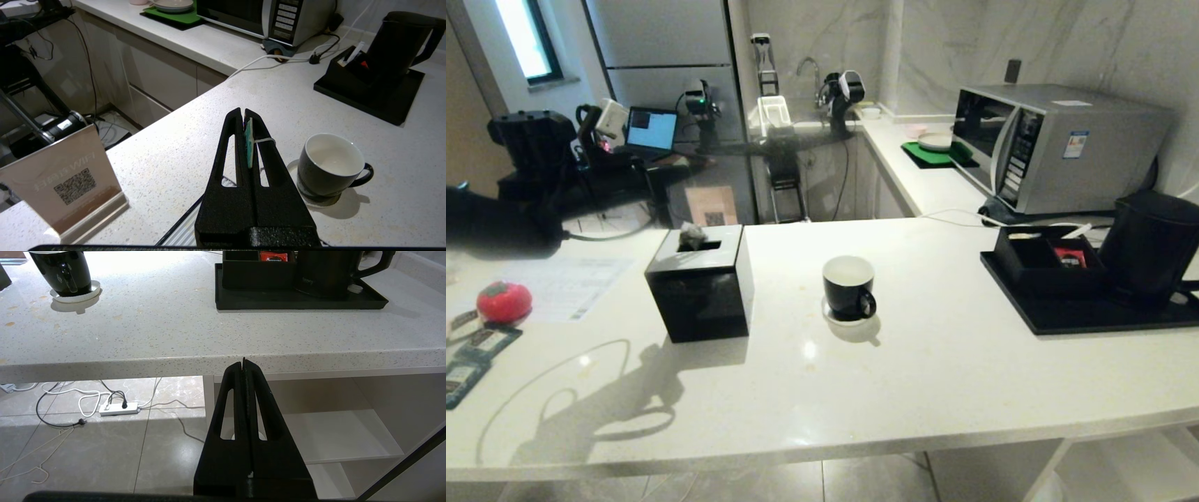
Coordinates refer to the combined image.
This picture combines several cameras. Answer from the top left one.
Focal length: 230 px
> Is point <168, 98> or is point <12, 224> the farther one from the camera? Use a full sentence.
Comparing point <168, 98> with point <12, 224>, the object at greater depth is point <168, 98>.
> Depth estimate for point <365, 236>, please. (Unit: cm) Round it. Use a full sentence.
Judging by eye, point <365, 236> is 36 cm from the camera.
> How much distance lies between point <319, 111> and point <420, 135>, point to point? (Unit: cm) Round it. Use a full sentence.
Between point <319, 111> and point <420, 135>, the distance is 24 cm.
